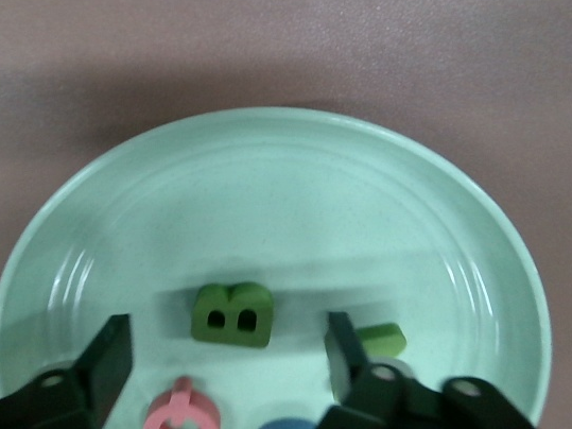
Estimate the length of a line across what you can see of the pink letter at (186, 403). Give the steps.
Physical span ≈ 2.6 cm
Edges: (152, 403), (213, 403)
Apparent span = 213 − 152 = 61 px
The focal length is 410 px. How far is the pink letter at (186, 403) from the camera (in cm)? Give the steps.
Depth = focal length × physical span / apparent span = 410 × 2.6 / 61 = 17.5 cm
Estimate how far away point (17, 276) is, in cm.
13.8
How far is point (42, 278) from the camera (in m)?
0.15
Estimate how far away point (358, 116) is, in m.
0.15
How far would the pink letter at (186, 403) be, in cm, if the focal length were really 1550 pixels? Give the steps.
Depth = focal length × physical span / apparent span = 1550 × 2.6 / 61 = 66.1 cm
